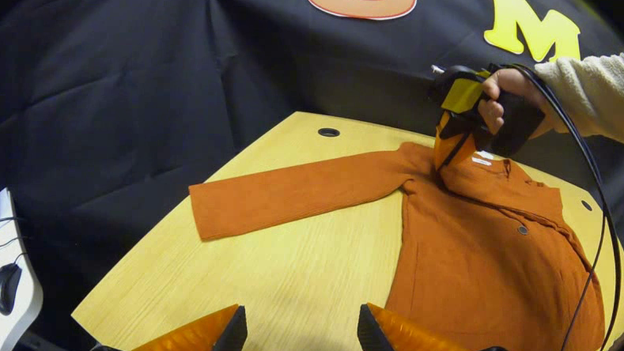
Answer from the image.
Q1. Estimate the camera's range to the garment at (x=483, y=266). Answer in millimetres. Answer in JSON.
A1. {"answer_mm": 258}

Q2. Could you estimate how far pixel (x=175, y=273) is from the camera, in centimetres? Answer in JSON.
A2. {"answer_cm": 23.5}

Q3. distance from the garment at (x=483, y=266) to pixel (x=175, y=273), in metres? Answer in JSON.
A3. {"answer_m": 0.386}

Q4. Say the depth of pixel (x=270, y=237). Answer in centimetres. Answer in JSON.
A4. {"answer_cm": 29.9}

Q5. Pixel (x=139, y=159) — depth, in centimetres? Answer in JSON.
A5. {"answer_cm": 59.3}

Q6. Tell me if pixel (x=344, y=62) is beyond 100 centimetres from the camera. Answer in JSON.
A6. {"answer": false}

